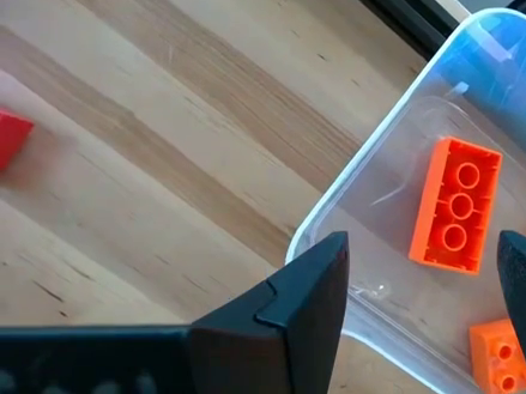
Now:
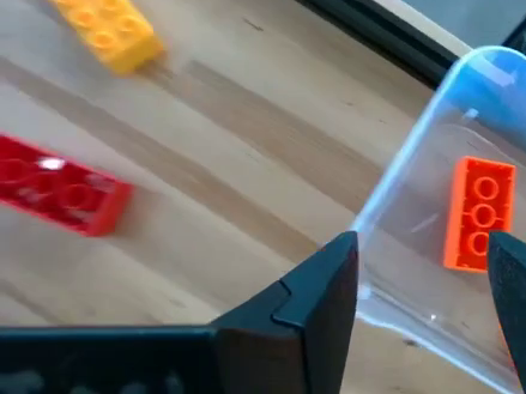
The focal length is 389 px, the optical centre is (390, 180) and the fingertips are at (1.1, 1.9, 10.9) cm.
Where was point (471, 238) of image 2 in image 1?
[444, 231]
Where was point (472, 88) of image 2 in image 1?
[466, 58]
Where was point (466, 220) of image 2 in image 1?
[441, 210]
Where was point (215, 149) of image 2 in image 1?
[146, 89]
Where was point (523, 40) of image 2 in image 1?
out of view
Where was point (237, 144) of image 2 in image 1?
[175, 86]
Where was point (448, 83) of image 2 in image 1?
[444, 48]
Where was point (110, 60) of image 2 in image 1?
out of view
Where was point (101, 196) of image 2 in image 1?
out of view
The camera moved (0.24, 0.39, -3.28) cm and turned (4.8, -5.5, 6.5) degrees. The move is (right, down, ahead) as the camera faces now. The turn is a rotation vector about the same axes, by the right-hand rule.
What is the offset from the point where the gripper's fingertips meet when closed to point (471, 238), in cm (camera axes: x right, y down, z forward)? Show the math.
Match in image 1: (444, 231)
Lens distortion: small
With the camera's turn undone = (444, 231) rotated by (-4.8, 5.5, -6.5) degrees = (491, 257)
Shift in x = 491 - 471 = 20 px
Pixels from centre = 491 - 390 = 101 px
Depth = (focal length * move right - pixels from centre * move ahead) / shift = (389 * 0.24 - 101 * (-3.28)) / 20 = (93.36 - (-331.28)) / 20 = 424.64 / 20 = 21.2 cm
Right of the camera = (x - centre x) * depth / focal length = (471 - 390) * 21.2 / 389 = 4.4 cm
Down from the camera = (y - centre y) * depth / focal length = (238 - 180) * 21.2 / 389 = 3.2 cm
Offset = (right, down, depth) - fingertips = (4.4, 3.2, 21.2) - (1.1, 1.9, 10.9) = (3.3, 1.3, 10.3) cm
Between the fingers? no
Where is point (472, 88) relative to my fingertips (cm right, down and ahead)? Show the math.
Match in image 1: (466, 58)
Lens distortion: small
With the camera's turn undone = (466, 58) rotated by (-4.8, 5.5, -6.5) degrees = (491, 81)
Shift in x = 491 - 472 = 19 px
Pixels from centre = 491 - 390 = 101 px
Depth = (focal length * move right - pixels from centre * move ahead) / shift = (389 * 0.24 - 101 * (-3.28)) / 19 = (93.36 - (-331.28)) / 19 = 424.64 / 19 = 22.3 cm
Right of the camera = (x - centre x) * depth / focal length = (472 - 390) * 22.3 / 389 = 4.7 cm
Down from the camera = (y - centre y) * depth / focal length = (88 - 180) * 22.3 / 389 = -5.3 cm
Offset = (right, down, depth) - fingertips = (4.7, -5.3, 22.3) - (1.1, 1.9, 10.9) = (3.6, -7.2, 11.4) cm
Between the fingers? no
